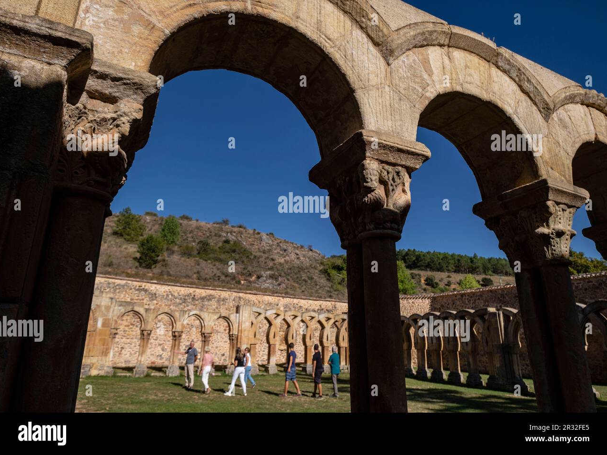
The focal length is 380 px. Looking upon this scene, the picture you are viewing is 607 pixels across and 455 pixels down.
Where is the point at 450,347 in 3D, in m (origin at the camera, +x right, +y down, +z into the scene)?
(6.02, 4.94, 15.63)

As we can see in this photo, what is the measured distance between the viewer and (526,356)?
20338 millimetres

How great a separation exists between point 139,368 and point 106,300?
3188 mm

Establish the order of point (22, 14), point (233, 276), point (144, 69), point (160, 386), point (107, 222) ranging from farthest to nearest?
point (107, 222)
point (233, 276)
point (160, 386)
point (144, 69)
point (22, 14)

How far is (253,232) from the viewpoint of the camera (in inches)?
2731

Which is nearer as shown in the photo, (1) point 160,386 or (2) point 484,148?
(2) point 484,148

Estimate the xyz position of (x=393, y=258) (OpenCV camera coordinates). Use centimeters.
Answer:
(82, 28, 344)

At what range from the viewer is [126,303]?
1633 centimetres

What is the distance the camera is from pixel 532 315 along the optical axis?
4.50m

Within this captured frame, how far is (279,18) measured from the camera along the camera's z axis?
11.3 feet

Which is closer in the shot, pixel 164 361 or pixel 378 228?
pixel 378 228

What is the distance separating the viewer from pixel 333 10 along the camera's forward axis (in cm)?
381

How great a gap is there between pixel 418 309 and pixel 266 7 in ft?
99.0

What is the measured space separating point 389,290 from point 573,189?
3.19 m

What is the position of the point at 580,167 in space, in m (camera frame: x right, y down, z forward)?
(4.51, -0.98, 6.21)

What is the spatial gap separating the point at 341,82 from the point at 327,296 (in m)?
37.4

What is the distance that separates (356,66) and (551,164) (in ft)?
9.88

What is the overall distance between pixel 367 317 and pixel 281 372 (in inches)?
672

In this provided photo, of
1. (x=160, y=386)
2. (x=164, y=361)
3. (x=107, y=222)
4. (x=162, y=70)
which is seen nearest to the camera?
(x=162, y=70)

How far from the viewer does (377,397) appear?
312cm

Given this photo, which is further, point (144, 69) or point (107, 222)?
point (107, 222)

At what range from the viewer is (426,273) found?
7536cm

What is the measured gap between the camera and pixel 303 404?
9.41 m
